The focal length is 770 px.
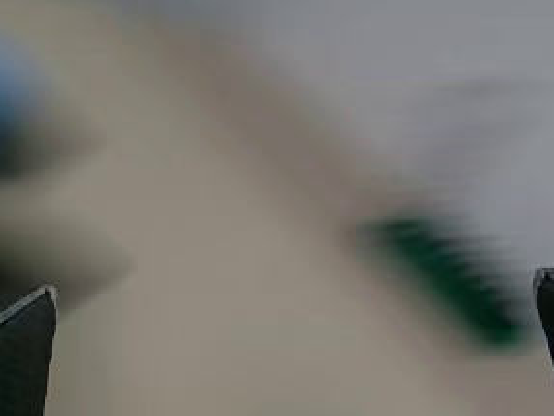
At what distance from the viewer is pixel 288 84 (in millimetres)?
833

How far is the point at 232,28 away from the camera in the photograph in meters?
0.871

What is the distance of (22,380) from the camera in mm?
86

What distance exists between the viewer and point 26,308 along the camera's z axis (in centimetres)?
9.0
